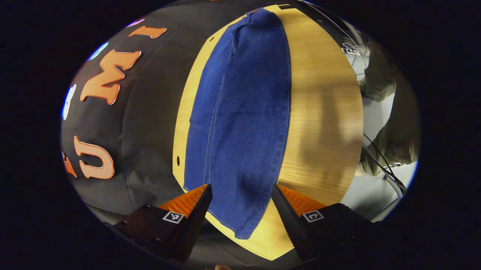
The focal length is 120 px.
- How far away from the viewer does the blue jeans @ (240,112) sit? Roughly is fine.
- 23 cm
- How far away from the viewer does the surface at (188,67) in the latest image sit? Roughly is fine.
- 57 cm
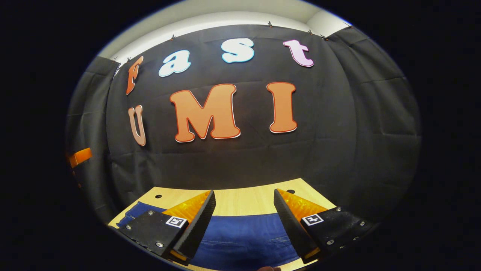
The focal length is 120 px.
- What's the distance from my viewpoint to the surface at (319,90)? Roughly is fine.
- 55 cm
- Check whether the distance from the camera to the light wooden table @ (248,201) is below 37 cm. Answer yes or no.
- no
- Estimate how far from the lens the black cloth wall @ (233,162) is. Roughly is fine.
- 62 cm
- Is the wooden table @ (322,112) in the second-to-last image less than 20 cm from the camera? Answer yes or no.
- yes
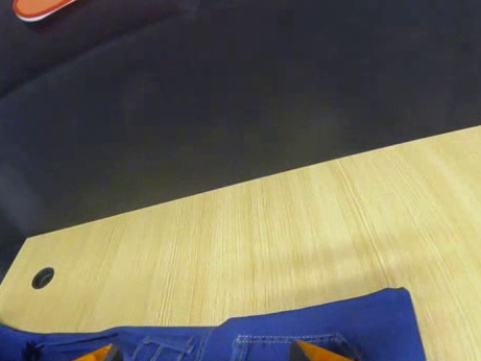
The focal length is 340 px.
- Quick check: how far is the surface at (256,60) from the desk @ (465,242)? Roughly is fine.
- 34 cm
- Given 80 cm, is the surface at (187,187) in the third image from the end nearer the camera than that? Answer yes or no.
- yes
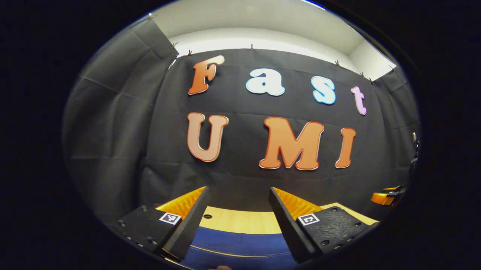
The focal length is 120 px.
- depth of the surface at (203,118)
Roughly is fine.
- 70 cm
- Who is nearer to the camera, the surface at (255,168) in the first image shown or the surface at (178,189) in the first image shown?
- the surface at (255,168) in the first image shown
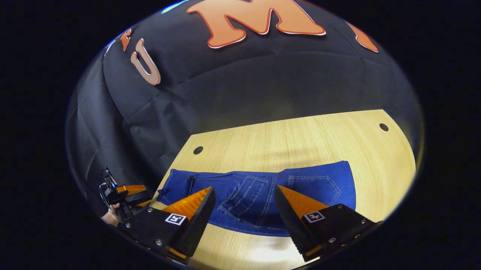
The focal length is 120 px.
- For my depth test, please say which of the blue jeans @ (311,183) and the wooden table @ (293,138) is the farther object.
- the wooden table
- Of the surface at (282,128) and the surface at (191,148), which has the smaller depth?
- the surface at (282,128)
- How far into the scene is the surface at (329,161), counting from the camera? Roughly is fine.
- 27 cm
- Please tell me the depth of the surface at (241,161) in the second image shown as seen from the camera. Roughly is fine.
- 62 cm
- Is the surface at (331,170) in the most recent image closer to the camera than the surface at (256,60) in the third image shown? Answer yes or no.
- yes
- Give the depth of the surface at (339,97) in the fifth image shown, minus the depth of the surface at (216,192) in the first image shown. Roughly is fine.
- 5 cm
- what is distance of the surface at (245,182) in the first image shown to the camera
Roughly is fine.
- 20 cm
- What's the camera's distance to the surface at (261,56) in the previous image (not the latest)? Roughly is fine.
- 70 cm
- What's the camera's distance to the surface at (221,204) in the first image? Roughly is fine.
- 25 cm
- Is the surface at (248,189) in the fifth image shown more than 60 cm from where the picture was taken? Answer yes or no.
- no
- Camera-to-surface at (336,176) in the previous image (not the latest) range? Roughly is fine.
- 54 cm
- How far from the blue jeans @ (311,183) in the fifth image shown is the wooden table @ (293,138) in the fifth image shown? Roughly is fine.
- 21 cm
